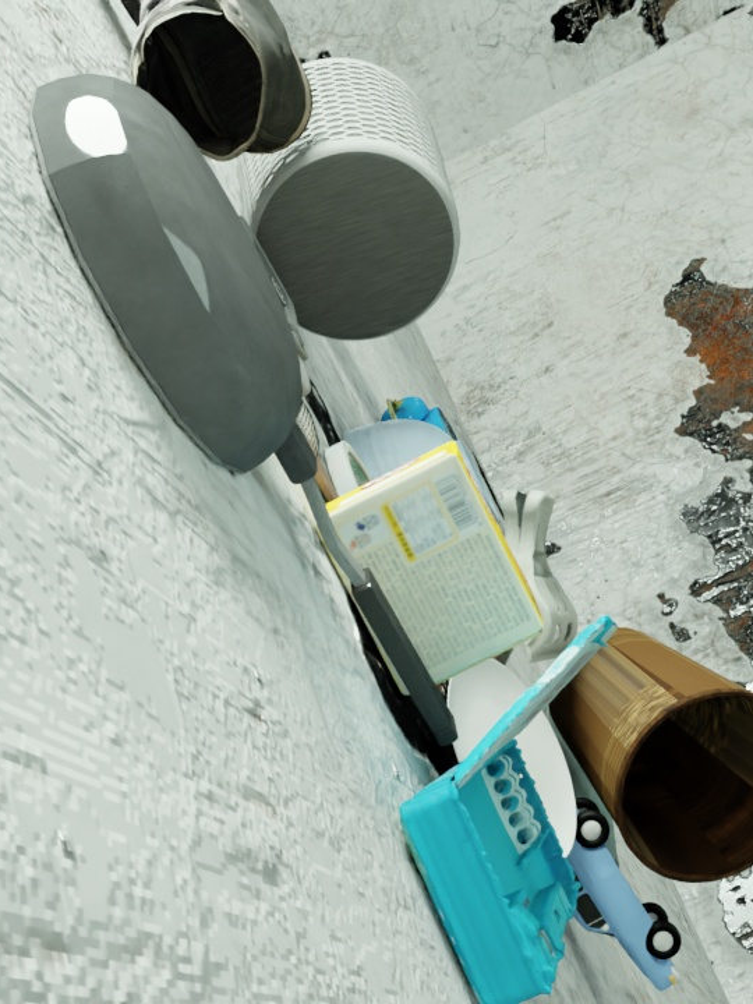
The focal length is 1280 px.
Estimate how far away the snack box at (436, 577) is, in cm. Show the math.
Edges: (390, 472), (485, 660)
Physical size ≈ 11.2 cm
Apparent size = sqrt((485 - 390)^2 + (660 - 472)^2) = 211 px
Depth = focal length * physical size / apparent size = 1280 * 11.2 / 211 = 67.9 cm
